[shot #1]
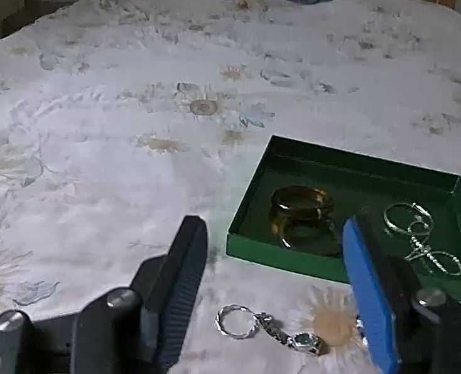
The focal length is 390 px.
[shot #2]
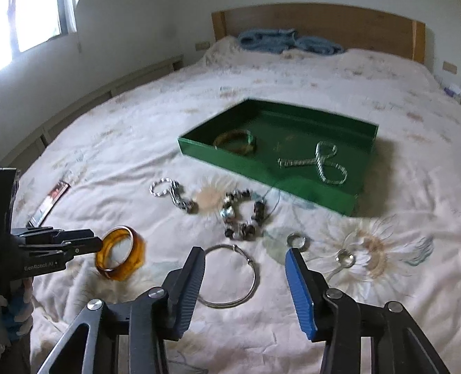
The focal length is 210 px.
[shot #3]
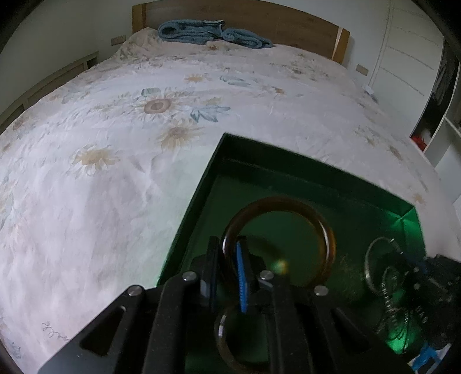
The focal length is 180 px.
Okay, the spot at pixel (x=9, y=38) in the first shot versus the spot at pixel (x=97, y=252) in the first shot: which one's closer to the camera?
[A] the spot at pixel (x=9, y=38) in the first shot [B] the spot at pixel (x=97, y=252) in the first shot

B

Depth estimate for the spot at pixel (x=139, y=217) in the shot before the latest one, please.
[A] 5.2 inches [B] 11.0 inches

B

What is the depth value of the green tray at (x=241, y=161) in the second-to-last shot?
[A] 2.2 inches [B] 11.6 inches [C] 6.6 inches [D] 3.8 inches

B

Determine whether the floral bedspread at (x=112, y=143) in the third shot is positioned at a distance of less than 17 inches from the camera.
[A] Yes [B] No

A

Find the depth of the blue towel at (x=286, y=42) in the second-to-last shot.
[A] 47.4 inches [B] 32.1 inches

A

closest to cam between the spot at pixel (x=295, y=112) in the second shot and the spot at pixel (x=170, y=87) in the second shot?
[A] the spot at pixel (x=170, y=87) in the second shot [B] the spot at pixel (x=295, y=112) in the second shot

B

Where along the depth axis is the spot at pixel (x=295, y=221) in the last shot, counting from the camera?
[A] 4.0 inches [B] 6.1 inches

B

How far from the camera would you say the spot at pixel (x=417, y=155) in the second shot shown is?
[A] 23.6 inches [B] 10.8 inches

B

